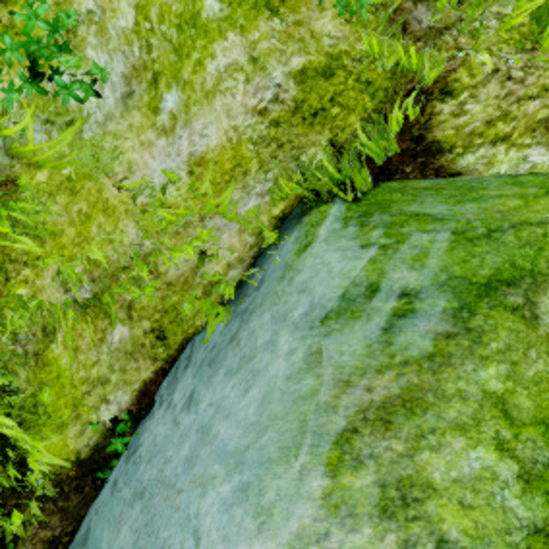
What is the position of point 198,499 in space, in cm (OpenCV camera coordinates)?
(-31, 91, 249)

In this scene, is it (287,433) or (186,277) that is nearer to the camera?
(287,433)

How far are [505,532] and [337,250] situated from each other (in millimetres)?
1347

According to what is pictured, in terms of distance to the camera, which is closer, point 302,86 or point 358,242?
point 358,242

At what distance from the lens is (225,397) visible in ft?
9.09

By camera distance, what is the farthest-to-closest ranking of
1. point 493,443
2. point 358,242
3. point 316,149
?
point 316,149
point 358,242
point 493,443

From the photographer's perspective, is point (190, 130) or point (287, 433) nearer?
point (287, 433)

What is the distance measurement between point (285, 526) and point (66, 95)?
6.50ft

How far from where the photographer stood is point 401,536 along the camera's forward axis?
2134mm

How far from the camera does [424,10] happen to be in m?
3.21

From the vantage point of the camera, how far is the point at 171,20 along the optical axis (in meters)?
3.05

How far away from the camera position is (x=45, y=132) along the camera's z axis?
9.36 ft

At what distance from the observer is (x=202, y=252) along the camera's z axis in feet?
10.6

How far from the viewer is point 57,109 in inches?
112

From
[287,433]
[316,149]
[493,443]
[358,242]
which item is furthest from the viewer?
[316,149]

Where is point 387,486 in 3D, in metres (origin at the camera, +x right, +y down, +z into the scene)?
(0.40, 0.75, 2.21)

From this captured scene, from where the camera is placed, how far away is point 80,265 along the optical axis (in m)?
3.08

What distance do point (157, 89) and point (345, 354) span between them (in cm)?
162

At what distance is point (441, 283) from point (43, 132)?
1917mm

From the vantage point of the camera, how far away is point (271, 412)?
2.53 m

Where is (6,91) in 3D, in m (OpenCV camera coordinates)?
(-1.18, -0.80, 2.70)

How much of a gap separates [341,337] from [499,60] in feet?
5.62

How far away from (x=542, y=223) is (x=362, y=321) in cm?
89
